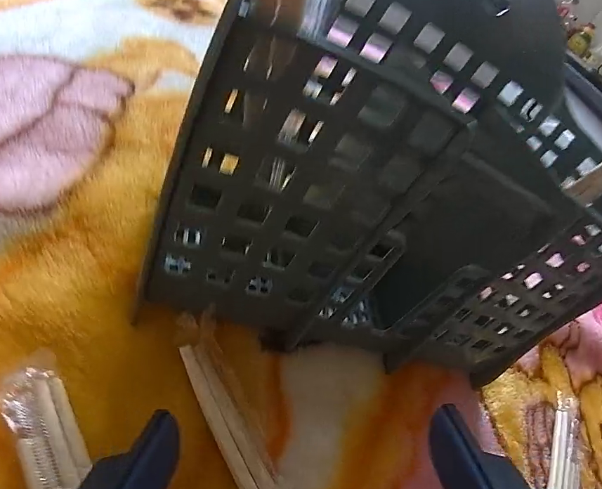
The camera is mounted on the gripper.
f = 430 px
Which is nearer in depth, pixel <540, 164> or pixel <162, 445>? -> pixel <162, 445>
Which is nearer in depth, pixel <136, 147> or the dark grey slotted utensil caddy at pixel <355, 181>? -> the dark grey slotted utensil caddy at pixel <355, 181>
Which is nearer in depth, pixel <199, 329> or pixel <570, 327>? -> pixel <199, 329>
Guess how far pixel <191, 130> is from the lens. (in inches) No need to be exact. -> roughly 4in
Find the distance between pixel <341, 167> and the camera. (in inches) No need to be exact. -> roughly 4in
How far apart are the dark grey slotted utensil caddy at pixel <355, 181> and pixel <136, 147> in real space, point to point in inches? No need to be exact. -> roughly 5in
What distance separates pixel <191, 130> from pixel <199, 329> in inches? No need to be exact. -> roughly 3in
